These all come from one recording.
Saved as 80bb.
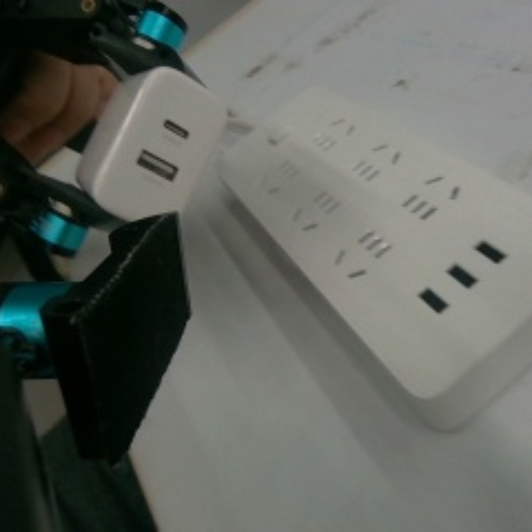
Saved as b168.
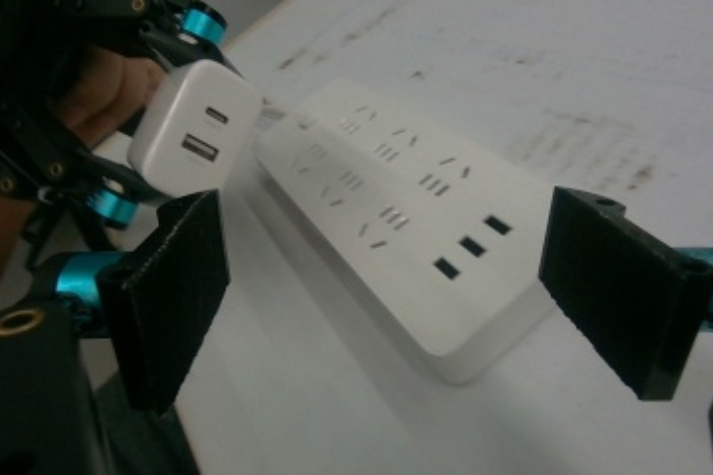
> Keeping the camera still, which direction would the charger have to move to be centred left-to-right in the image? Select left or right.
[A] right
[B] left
[A] right
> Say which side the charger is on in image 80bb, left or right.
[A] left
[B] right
[A] left
